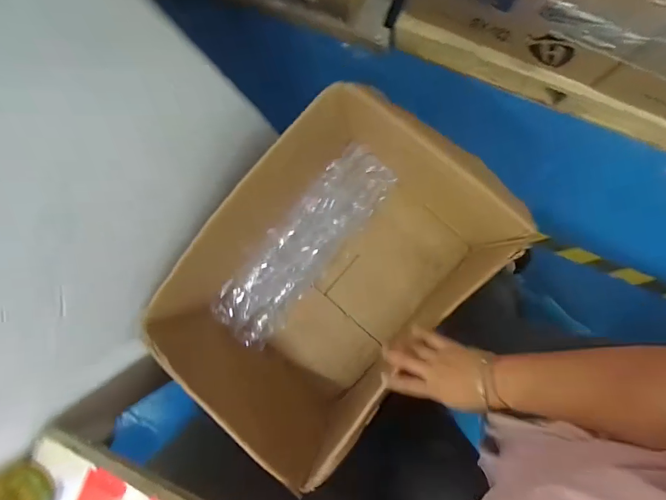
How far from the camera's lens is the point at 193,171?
2.043ft

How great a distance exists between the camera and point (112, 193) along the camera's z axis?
0.44 meters

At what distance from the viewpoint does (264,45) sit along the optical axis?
1.39 metres

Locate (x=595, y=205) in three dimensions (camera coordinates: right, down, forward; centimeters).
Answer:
(88.1, -15.0, 125.7)

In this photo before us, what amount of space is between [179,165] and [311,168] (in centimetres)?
30.9

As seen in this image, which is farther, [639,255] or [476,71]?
[639,255]

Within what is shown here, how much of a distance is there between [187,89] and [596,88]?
3.314ft

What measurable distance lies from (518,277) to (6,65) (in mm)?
1102

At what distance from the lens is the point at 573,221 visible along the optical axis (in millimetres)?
1321

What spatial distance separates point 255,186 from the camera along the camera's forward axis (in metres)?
0.74

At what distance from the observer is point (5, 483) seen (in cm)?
46.4

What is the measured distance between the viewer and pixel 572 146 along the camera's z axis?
121.2 cm

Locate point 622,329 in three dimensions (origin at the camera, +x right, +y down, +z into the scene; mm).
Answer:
(839, 231, 1086)

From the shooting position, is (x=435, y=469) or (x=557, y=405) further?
(x=435, y=469)

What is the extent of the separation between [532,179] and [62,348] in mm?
1406

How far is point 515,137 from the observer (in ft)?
4.29

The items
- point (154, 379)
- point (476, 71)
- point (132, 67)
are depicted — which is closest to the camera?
point (132, 67)

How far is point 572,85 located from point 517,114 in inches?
10.40

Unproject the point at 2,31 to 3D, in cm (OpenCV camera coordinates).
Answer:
(-31.3, -20.7, 35.5)

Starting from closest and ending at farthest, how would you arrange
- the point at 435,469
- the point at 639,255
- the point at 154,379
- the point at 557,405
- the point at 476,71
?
the point at 557,405
the point at 154,379
the point at 435,469
the point at 476,71
the point at 639,255

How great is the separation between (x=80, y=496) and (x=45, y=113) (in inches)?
19.19

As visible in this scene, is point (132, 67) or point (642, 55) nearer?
point (132, 67)

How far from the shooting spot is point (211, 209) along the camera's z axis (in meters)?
0.66
